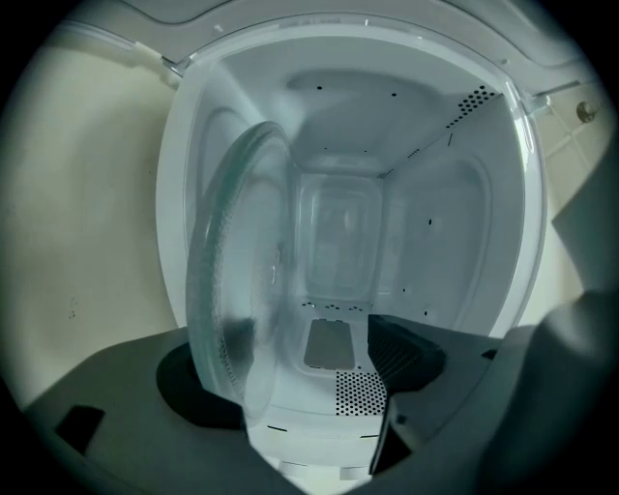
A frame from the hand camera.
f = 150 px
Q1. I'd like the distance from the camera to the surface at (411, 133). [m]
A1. 0.112 meters

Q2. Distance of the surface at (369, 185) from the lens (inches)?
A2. 10.7 inches

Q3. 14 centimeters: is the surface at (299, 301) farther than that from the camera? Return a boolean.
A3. true

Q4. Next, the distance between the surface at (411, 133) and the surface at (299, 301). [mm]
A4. 338 millimeters

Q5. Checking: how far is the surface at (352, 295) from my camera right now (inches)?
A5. 12.8 inches

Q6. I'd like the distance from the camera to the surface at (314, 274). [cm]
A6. 33.0 centimeters

